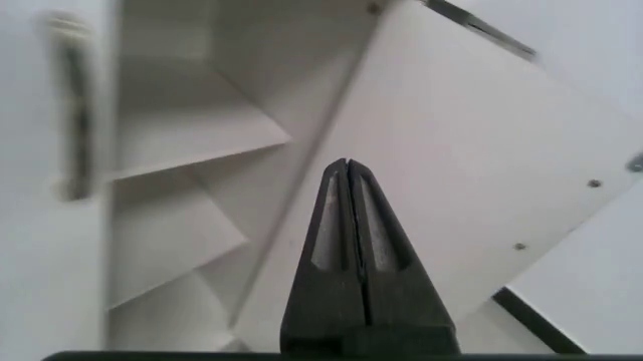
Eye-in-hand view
Of the point at <550, 280> and the point at <620, 65>, the shallower in depth is the point at <620, 65>.
The distance between the camera and the point at <623, 262> comes out to 0.860 m.
Along the camera's viewing axis, the point at <629, 98> is 0.781 m out.
The distance from the point at <640, 82> to the point at <623, 262> is 0.460 m.
The point at <615, 82> has a depth from the camera of 0.789 m.
From the viewpoint of this photo, the point at <640, 82> is 0.764 m away.
From the viewpoint of this photo, the point at <570, 294> is 0.947 m away.
